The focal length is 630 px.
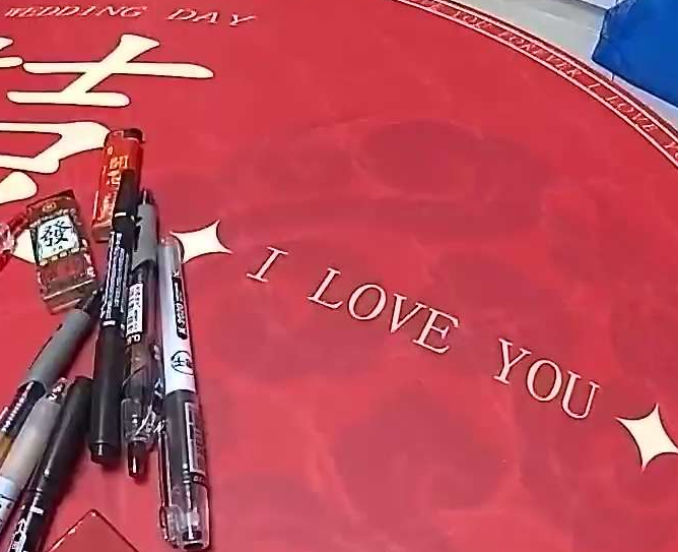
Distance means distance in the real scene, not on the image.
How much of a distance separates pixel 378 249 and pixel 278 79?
5.92 inches

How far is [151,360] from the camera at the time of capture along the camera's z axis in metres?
0.209

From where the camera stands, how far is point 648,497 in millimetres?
191

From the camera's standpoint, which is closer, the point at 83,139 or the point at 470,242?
the point at 470,242

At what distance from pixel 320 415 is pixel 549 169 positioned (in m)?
0.185

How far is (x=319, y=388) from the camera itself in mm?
214

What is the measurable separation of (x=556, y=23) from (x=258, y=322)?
1.532 metres

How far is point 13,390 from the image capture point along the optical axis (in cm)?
21.1

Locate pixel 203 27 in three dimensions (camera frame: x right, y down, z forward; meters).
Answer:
(-0.084, -0.180, 0.415)

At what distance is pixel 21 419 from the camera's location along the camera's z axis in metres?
0.194

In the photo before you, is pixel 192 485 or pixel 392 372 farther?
pixel 392 372

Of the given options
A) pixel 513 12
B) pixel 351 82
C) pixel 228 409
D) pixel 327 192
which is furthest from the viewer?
pixel 513 12

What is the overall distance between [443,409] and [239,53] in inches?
10.71

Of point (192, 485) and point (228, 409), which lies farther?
point (228, 409)

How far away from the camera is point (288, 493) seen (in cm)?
18.7

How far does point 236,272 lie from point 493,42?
0.889 feet

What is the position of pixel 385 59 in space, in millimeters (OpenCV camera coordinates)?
(34, -136, 377)

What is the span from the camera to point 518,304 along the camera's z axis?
0.244m

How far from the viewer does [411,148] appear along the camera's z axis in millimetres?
311

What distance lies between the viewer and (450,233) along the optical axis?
0.269 m

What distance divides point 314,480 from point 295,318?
0.066m

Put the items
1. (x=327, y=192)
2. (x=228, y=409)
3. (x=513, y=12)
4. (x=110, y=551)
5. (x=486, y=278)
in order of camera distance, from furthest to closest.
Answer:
(x=513, y=12)
(x=327, y=192)
(x=486, y=278)
(x=228, y=409)
(x=110, y=551)

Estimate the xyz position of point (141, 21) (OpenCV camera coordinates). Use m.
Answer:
(-0.133, -0.199, 0.431)
